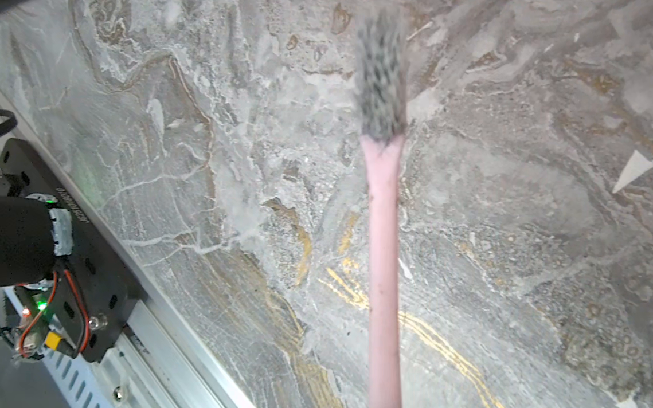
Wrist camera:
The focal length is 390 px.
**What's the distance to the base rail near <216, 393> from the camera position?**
26.4 centimeters

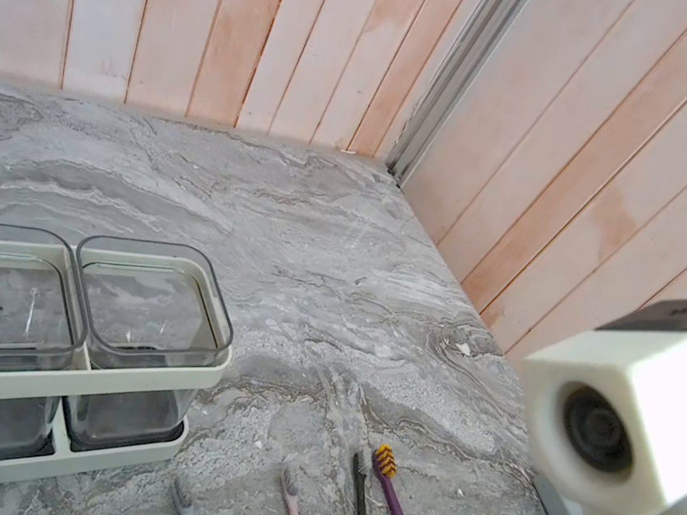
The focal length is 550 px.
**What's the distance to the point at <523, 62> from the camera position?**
74.0 centimeters

